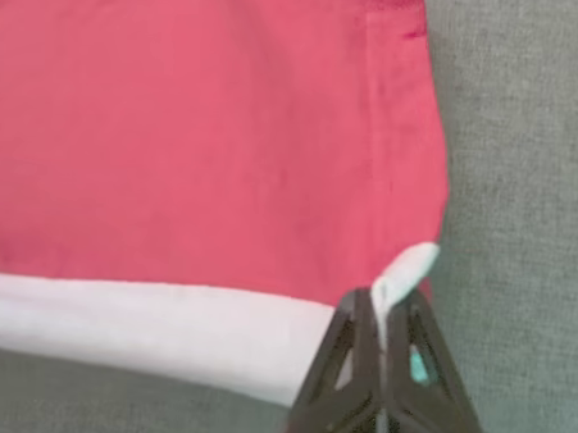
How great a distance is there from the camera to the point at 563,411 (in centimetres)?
15.7

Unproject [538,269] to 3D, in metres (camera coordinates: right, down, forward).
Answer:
(0.071, 0.015, 0.172)

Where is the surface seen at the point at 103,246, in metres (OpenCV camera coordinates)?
(-0.052, 0.009, 0.188)

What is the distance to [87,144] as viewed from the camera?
0.209 metres

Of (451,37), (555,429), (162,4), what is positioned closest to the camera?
(555,429)

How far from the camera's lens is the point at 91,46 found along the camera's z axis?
0.230 meters

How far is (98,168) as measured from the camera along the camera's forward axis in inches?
8.00

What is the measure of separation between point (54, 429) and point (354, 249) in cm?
10.8

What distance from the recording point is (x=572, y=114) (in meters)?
0.187

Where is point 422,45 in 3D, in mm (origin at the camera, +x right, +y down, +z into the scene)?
(42, -53, 196)

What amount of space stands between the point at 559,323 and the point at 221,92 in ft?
0.395

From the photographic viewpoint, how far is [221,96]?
198mm

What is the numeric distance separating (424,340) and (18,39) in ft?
0.665

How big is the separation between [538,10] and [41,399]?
7.90 inches

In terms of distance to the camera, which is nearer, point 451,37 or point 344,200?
point 344,200

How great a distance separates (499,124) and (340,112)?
0.050m

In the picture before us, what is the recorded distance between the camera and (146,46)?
0.729 ft

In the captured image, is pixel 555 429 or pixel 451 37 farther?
pixel 451 37

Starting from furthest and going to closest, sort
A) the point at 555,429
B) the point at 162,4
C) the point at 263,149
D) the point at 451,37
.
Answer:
the point at 162,4 > the point at 451,37 > the point at 263,149 > the point at 555,429

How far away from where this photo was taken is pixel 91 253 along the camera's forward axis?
0.189 metres

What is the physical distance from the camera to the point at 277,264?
16.6 centimetres

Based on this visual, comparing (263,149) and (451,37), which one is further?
(451,37)

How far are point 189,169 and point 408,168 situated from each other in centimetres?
6.4
